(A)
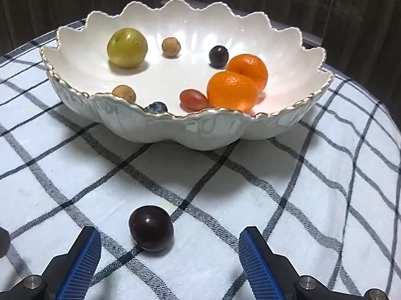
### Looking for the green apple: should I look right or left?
left

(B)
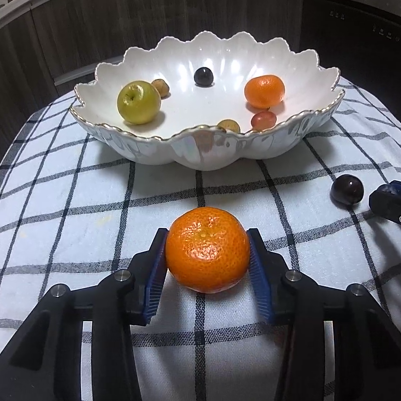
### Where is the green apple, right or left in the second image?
left

